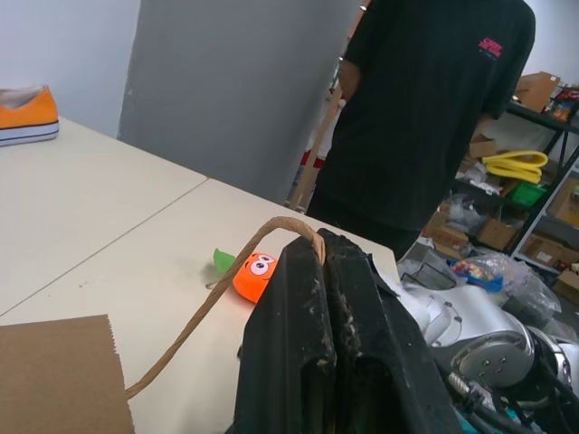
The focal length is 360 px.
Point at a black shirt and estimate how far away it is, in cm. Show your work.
Pixel: (425, 117)
Opposite edges: (339, 70), (472, 136)
Size in the image = sqrt((472 - 339)^2 + (136 - 70)^2) = 148 px
Real size ≈ 37.7 cm
Depth = focal length * real size / size in the image = 360 * 37.7 / 148 = 91.7 cm
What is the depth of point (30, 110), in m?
0.549
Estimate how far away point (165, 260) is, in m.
0.413
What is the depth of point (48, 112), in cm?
57.1
